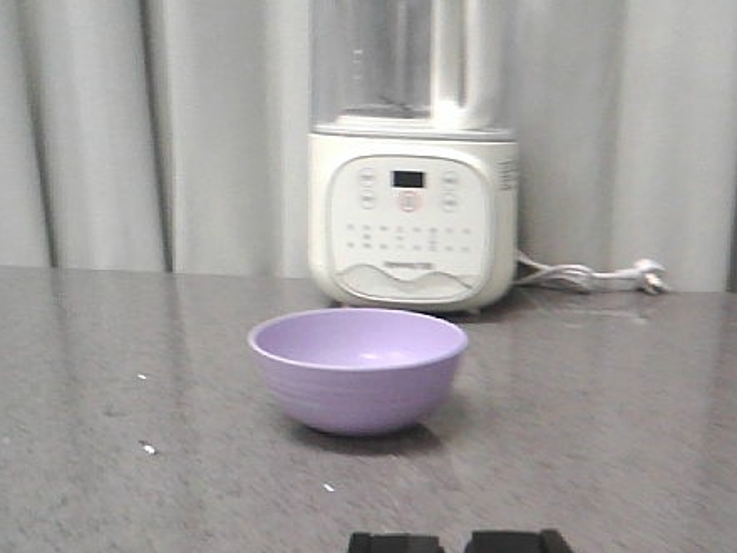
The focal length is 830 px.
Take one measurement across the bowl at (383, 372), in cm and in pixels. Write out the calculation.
Real span ≈ 11.3 cm
Endpoints: (262, 372), (454, 372)
Span in pixels = 454 - 262 = 192 px
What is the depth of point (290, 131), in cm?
91.6
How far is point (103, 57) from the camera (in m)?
0.892
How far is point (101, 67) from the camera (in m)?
0.896
